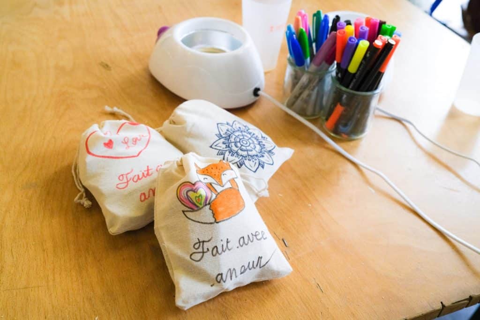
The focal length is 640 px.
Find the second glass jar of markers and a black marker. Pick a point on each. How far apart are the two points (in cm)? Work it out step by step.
Second glass jar of markers: at (306, 89), depth ≈ 80.7 cm
Black marker: at (384, 65), depth ≈ 72.3 cm
Offset in the image plane ≈ 8.0 cm
Depth offset = 80.7 - 72.3 = 8.4 cm
Total distance = √(offset in the image plane² + depth offset²) = √(8.0² + 8.4²) = 11.6 cm
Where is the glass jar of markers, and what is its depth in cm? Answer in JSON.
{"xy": [348, 111], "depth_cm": 78.2}
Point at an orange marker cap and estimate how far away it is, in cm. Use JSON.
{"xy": [391, 54], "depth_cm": 71.4}
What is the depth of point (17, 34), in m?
0.926
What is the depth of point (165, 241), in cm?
62.3
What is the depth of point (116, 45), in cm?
92.0
